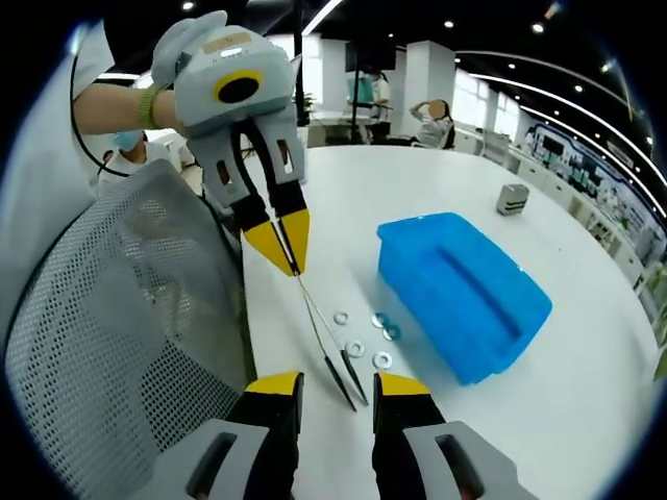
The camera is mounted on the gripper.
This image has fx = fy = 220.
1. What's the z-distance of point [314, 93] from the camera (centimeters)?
Depth: 309.3cm.
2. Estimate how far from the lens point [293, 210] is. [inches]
I'd say 5.7in.
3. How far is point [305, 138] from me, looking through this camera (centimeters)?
Roughly 57.3cm.
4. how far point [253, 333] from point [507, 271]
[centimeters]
Approximately 25.7cm.
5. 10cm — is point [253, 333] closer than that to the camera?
no
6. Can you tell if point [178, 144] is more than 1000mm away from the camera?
yes
